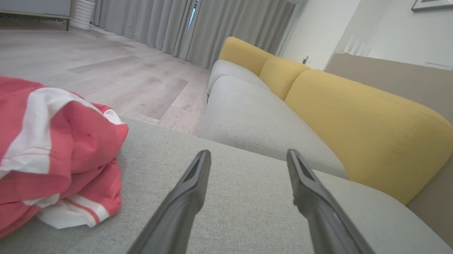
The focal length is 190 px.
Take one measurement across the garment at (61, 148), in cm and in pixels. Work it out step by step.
Real size: about 12.8 cm
Edge pixels: (61, 89), (61, 228)
Size in the image = 228 - 89 = 139 px
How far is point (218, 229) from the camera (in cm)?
23.5
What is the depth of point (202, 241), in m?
0.21
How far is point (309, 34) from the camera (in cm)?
234.9
